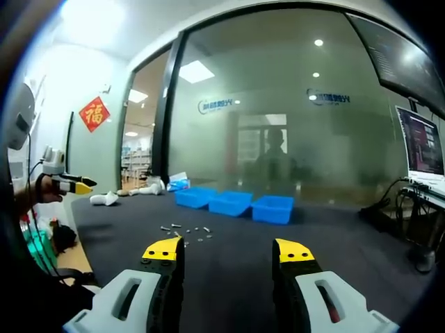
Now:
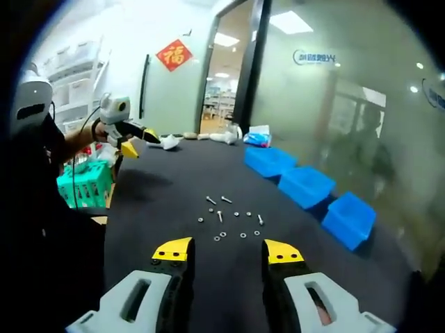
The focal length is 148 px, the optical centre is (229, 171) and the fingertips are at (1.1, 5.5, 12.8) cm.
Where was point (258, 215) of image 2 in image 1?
[204, 227]
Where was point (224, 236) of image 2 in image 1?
[188, 244]
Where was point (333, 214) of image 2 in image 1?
[257, 208]
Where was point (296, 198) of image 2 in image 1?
[226, 212]
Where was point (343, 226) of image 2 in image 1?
[270, 212]
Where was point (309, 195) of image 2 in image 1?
[235, 206]
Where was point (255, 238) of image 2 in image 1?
[209, 240]
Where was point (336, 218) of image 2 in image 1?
[261, 210]
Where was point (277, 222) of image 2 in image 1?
[221, 228]
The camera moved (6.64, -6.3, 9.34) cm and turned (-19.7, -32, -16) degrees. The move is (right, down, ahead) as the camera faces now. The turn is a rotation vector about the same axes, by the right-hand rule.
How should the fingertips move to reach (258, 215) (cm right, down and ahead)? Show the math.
In image 1: (204, 227)
Lens distortion: too large to triangulate
Estimated depth ≈ 28.4 cm
Right of the camera ≈ 5.9 cm
Down from the camera ≈ 8.9 cm
Offset = (right, down, depth) − fingertips = (5.9, 8.9, 28.4) − (1.1, 5.5, 12.8) = (4.8, 3.4, 15.6) cm
Is that point where the fingertips would close? no
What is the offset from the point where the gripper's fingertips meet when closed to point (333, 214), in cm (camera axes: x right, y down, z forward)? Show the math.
In image 1: (257, 208)
Lens distortion: too large to triangulate
Estimated depth ≈ 24.5 cm
Right of the camera ≈ 21.9 cm
Down from the camera ≈ 9.2 cm
Offset = (right, down, depth) − fingertips = (21.9, 9.2, 24.5) − (1.1, 5.5, 12.8) = (20.8, 3.7, 11.7) cm
Is that point where the fingertips would close? no
